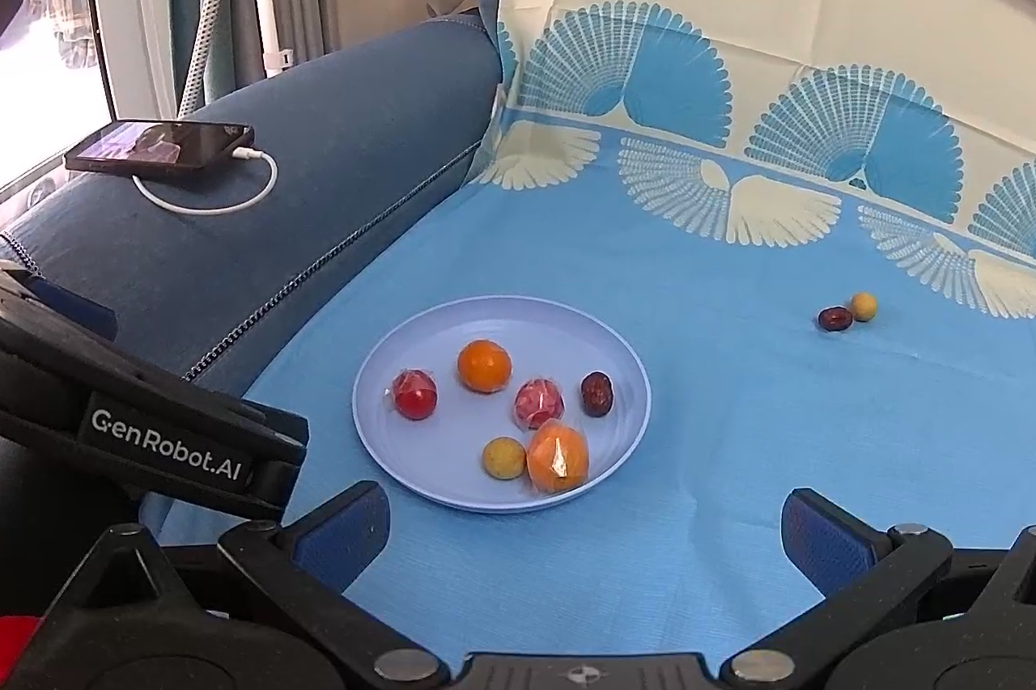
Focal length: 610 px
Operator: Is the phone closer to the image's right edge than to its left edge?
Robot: no
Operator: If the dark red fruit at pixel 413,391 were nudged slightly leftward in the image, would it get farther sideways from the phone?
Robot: no
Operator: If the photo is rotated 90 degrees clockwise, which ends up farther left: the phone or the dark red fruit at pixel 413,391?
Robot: the dark red fruit
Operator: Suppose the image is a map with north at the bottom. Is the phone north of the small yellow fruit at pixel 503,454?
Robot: no
